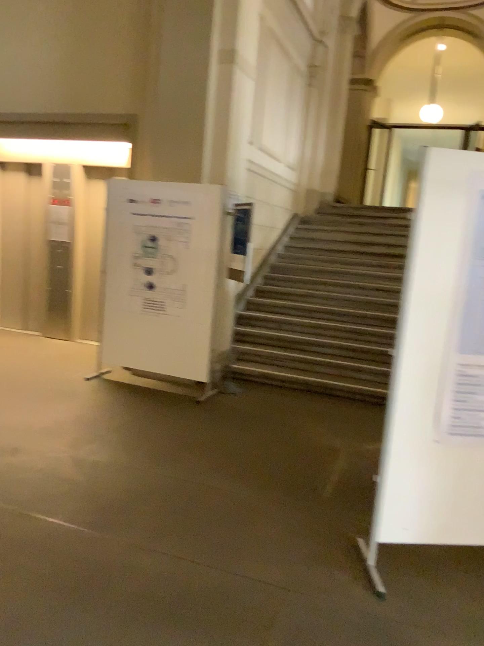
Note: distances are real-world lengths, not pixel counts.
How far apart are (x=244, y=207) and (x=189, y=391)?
5.83 ft

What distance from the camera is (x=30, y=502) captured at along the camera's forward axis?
9.36 ft

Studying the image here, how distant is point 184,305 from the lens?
4941mm

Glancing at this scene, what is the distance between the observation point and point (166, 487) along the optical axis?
3.14 m

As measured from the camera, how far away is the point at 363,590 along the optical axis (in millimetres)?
2357

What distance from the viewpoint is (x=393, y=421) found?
2.43 meters

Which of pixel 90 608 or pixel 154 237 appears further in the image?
pixel 154 237

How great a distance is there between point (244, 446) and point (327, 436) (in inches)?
29.5

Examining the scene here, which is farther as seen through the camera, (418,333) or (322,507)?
(322,507)

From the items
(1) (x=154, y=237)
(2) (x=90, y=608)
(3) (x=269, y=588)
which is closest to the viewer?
(2) (x=90, y=608)

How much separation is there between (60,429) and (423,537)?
2568 mm

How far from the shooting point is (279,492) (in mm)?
3219

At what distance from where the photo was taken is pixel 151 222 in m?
4.97

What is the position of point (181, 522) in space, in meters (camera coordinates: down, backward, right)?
(1.05, -2.78, -0.32)

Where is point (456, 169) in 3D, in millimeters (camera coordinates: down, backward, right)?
(-648, -2277, 909)

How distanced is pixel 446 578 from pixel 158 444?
6.61 ft

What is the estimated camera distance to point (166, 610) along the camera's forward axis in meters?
2.14

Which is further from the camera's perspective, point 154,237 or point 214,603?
point 154,237

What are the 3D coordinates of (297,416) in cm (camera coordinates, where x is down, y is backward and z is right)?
(83, -463, 47)

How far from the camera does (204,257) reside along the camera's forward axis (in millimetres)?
4793

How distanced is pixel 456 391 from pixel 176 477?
1746mm

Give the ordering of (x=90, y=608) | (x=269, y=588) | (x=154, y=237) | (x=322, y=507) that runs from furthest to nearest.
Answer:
(x=154, y=237), (x=322, y=507), (x=269, y=588), (x=90, y=608)

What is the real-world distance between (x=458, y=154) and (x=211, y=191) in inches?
108
